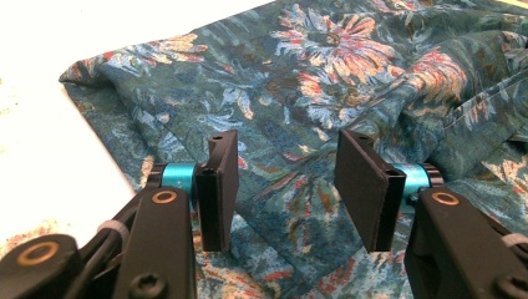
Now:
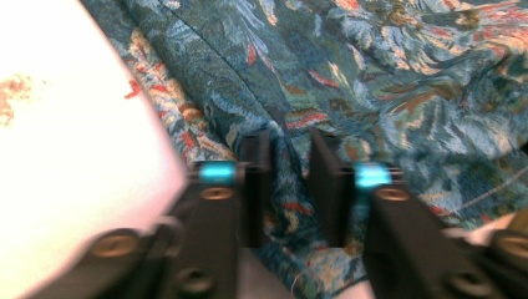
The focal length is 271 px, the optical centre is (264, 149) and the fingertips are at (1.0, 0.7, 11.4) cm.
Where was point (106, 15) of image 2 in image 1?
[120, 151]
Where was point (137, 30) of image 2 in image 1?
[147, 161]
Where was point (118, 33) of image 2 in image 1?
[131, 167]
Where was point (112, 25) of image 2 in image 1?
[126, 160]
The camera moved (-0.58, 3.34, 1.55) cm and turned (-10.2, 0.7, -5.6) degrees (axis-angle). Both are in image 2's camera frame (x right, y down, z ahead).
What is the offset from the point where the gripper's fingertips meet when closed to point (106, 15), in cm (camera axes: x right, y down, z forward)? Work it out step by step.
In image 1: (120, 151)
Lens distortion: small
With the camera's turn undone = (120, 151) rotated by (10.2, -0.7, 5.6) degrees = (116, 87)
Disparity in y = 87 - 15 = 72 px
Pixels from centre = 87 - 149 = -62 px
Depth = (focal length * move down - pixels from centre * move ahead) / disparity = (271 * 3.34 - (-62) * 1.55) / 72 = (905.14 - (-96.1)) / 72 = 1001.24 / 72 = 13.9 cm
Right of the camera = (x - centre x) * depth / focal length = (106 - 264) * 13.9 / 271 = -8.1 cm
Down from the camera = (y - centre y) * depth / focal length = (15 - 149) * 13.9 / 271 = -6.9 cm
From the fingertips = (right, down, depth) - fingertips = (-8.1, -6.9, 13.9) - (1.0, 0.7, 11.4) = (-9.1, -7.6, 2.5) cm
Between the fingers? no
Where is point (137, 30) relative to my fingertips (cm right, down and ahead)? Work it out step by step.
In image 1: (147, 161)
Lens distortion: small
With the camera's turn undone = (147, 161) rotated by (10.2, -0.7, 5.6) degrees = (143, 101)
Disparity in y = 101 - 30 = 71 px
Pixels from centre = 101 - 149 = -48 px
Depth = (focal length * move down - pixels from centre * move ahead) / disparity = (271 * 3.34 - (-48) * 1.55) / 71 = (905.14 - (-74.4)) / 71 = 979.54 / 71 = 13.8 cm
Right of the camera = (x - centre x) * depth / focal length = (137 - 264) * 13.8 / 271 = -6.5 cm
Down from the camera = (y - centre y) * depth / focal length = (30 - 149) * 13.8 / 271 = -6.1 cm
From the fingertips = (right, down, depth) - fingertips = (-6.5, -6.1, 13.8) - (1.0, 0.7, 11.4) = (-7.5, -6.8, 2.4) cm
Between the fingers? no
